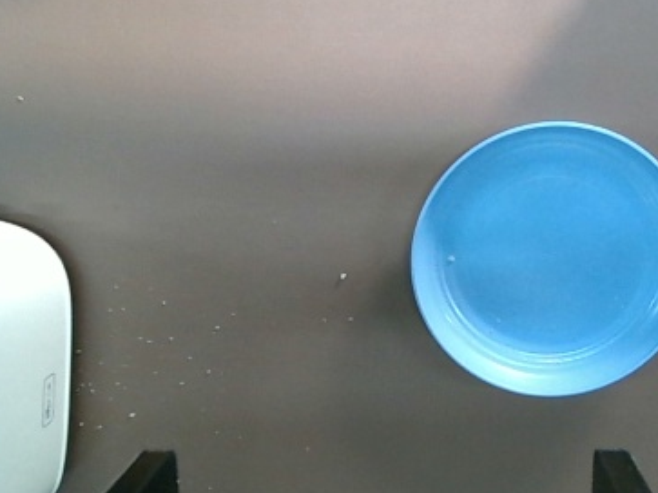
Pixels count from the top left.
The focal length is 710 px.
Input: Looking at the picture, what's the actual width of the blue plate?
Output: 0.197 metres
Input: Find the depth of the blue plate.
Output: 0.508 metres
